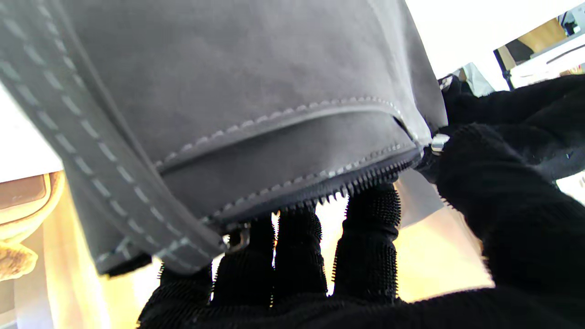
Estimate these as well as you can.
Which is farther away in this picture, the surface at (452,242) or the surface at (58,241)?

The surface at (452,242), by depth.

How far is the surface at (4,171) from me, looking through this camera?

Roughly 33.6 cm from the viewpoint.

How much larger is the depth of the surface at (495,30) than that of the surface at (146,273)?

That's about 8.3 cm.

